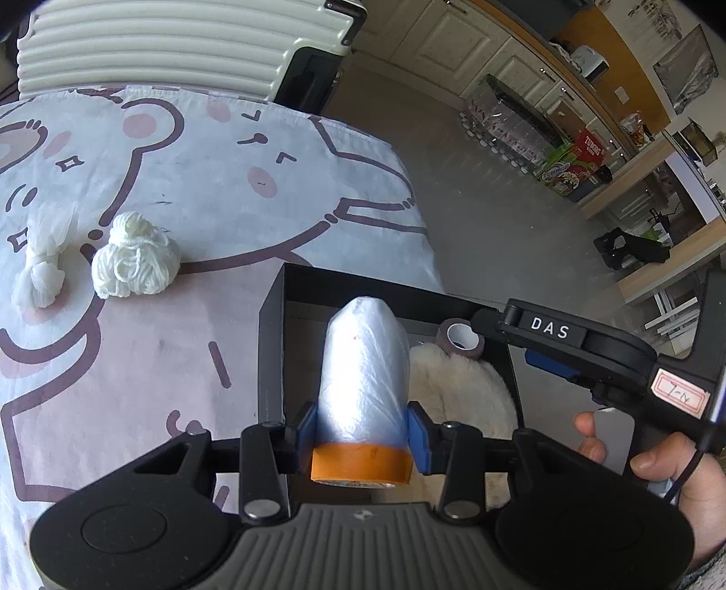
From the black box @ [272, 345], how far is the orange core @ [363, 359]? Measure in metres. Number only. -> 0.076
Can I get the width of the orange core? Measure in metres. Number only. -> 0.038
